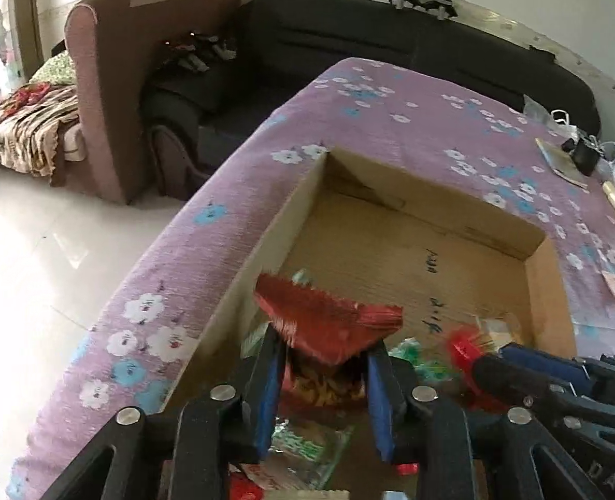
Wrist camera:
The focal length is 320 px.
Seen from the camera, the purple tabletop near (378, 110) lies at a depth of 0.393 m.
The z-distance from the camera to the cardboard box near (547, 276) is 0.199 m.
Between the crinkled red wrapper near (327, 322) and the spot at (535, 238), the nearer to the camera turns out to be the crinkled red wrapper near (327, 322).
The spot at (379, 366) appears at a camera distance of 0.091 m.
The straight-line distance between the cardboard box near (547, 276) and the purple tabletop near (378, 110) is 0.300 m.
The photo places the spot at (432, 30) at a depth of 1.075 m.
